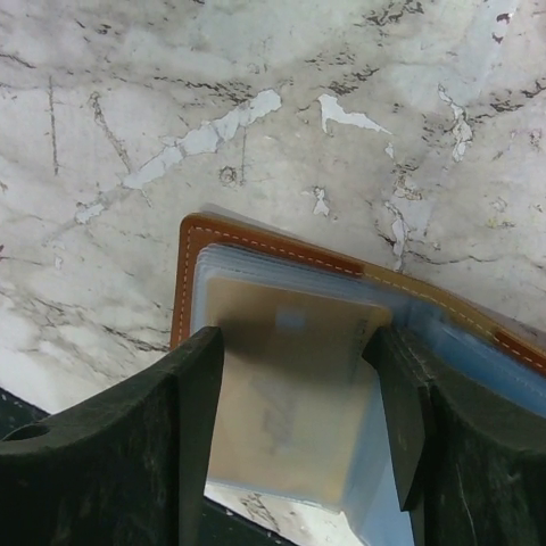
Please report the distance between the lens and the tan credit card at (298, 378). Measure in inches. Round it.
6 in
